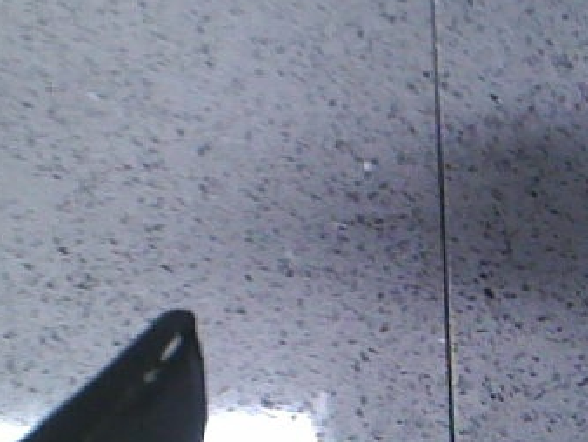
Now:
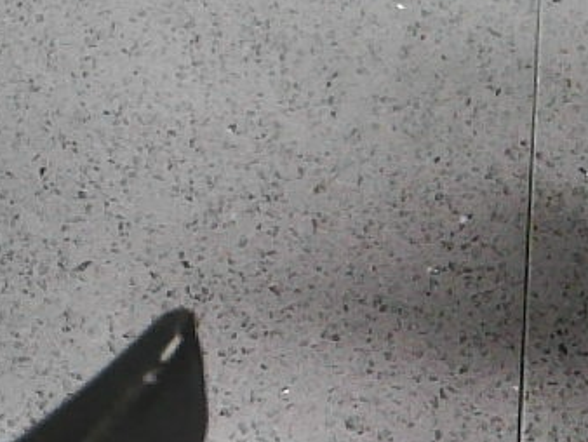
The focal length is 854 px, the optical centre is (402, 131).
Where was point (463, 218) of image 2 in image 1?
[367, 164]
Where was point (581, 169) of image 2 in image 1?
[492, 96]
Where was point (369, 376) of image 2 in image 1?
[281, 350]
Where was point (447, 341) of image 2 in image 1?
[364, 301]
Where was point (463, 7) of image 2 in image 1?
out of view
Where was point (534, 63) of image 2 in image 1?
out of view
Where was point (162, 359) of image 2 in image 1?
on the gripper
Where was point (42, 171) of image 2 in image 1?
out of view
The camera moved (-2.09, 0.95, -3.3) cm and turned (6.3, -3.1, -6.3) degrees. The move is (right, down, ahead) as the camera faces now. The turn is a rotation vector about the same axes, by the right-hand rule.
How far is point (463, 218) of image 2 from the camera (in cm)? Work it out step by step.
Match in image 1: (367, 164)
Lens distortion: small
Corrected for the turn = (367, 164) rotated by (-6.3, 3.1, 6.3) degrees = (404, 257)
Disparity in x = 404 - 463 = -59 px
Pixels from centre = 404 - 402 = 2 px
Depth = (focal length * move right - pixels from centre * move ahead) / disparity = (854 * (-2.09) - 2 * (-3.3)) / (-59) = (-1784.86 - (-6.6)) / (-59) = -1778.26 / (-59) = 30.1 cm
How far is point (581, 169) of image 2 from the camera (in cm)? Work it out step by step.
Match in image 1: (492, 96)
Lens distortion: small
Corrected for the turn = (492, 96) rotated by (-6.3, 3.1, 6.3) degrees = (537, 203)
Disparity in x = 537 - 581 = -44 px
Pixels from centre = 537 - 402 = 135 px
Depth = (focal length * move right - pixels from centre * move ahead) / disparity = (854 * (-2.09) - 135 * (-3.3)) / (-44) = (-1784.86 - (-445.5)) / (-44) = -1339.36 / (-44) = 30.4 cm
